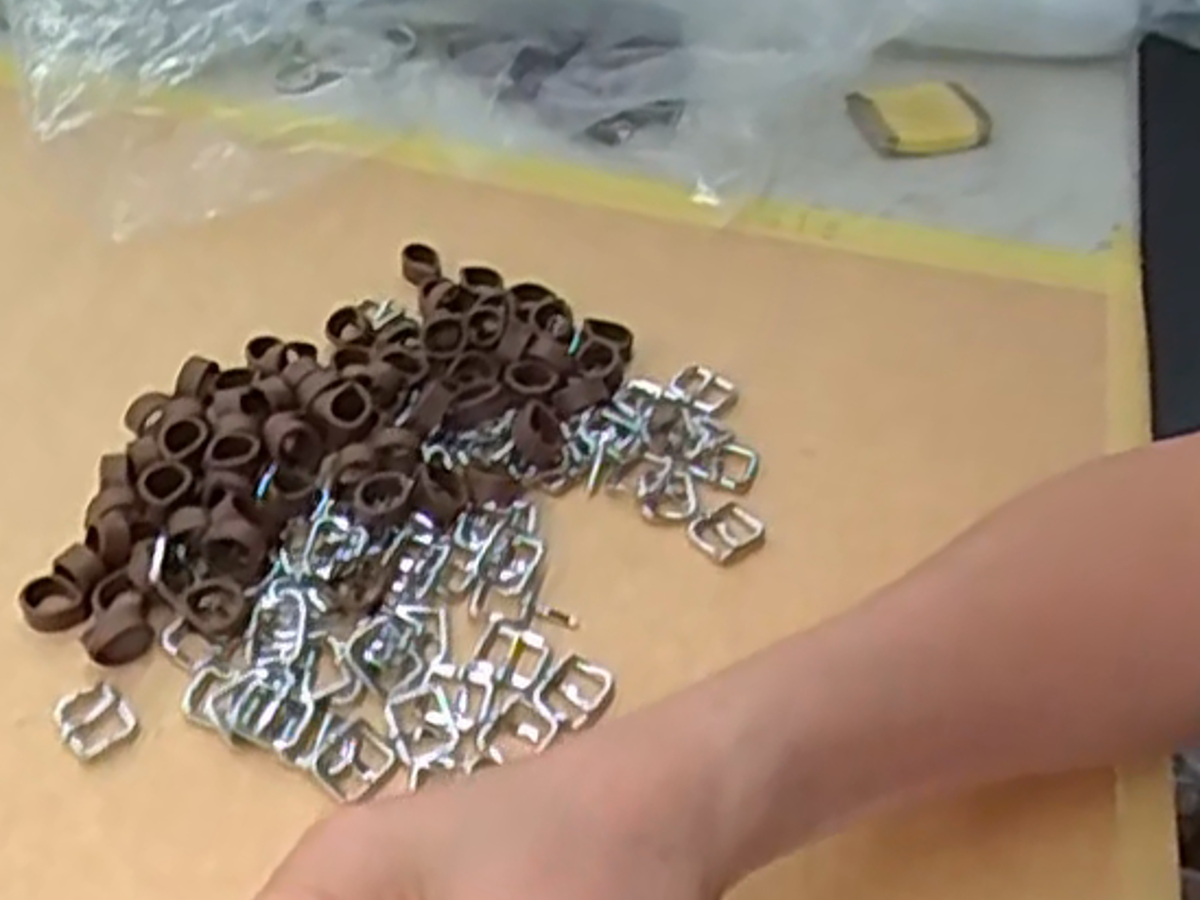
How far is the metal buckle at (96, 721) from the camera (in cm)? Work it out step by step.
Edges: (60, 741), (129, 703)
Actual size ≈ 2.4 cm
Apparent size = √((129 − 60)² + (741 − 703)²) = 79 px
Focal length ≈ 1330 px
Distance from the camera = focal length × actual size / apparent size = 1330 × 2.4 / 79 = 40.4 cm
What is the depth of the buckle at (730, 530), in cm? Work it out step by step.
Edges: (697, 549), (754, 515)
Actual size ≈ 2.3 cm
Apparent size = √((754 − 697)² + (549 − 515)²) = 66 px
Distance from the camera = focal length × actual size / apparent size = 1330 × 2.3 / 66 = 46.3 cm
